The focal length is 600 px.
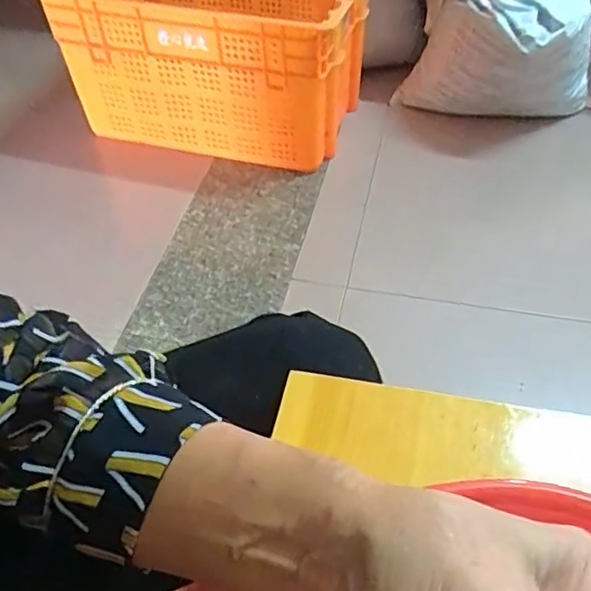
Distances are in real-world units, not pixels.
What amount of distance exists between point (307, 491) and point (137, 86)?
1.223m

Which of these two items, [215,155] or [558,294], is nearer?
[215,155]

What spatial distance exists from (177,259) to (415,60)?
2.866 feet

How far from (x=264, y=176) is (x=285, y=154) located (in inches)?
2.59

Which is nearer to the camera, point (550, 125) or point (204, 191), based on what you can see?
point (204, 191)

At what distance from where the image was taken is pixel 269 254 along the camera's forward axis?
114.5 centimetres

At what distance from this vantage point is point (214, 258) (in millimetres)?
1144

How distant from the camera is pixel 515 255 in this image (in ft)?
6.158

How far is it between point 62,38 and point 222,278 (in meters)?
0.588

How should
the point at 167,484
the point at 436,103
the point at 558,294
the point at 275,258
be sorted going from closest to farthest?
the point at 167,484, the point at 275,258, the point at 436,103, the point at 558,294

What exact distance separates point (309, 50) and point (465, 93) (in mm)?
490

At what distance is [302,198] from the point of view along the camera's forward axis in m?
1.255

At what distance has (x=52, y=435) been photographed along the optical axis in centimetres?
25.6

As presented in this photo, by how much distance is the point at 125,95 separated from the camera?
1.295 metres

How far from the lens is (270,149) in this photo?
1303mm

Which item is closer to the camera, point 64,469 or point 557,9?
point 64,469

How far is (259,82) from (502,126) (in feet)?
2.454

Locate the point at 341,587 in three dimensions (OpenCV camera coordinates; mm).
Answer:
(14, 89, 177)

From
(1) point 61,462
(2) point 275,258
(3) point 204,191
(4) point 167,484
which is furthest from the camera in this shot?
(3) point 204,191

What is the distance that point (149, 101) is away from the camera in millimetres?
1295

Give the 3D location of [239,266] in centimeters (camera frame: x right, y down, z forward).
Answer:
(-10.2, -5.1, 112.0)

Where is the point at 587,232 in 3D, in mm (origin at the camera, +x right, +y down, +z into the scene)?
(848, -182, 1703)

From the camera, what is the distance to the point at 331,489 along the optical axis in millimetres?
194
